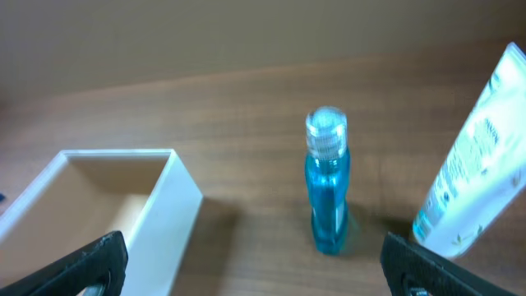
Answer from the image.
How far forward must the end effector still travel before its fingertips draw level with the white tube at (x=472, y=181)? Around 3.4 inches
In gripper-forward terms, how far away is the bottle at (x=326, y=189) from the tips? Around 4.4 inches
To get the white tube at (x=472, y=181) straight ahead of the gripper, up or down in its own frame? Down
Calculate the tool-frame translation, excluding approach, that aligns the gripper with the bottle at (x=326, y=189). 2.1 inches right, 2.0 inches down
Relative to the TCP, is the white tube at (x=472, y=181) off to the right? Yep
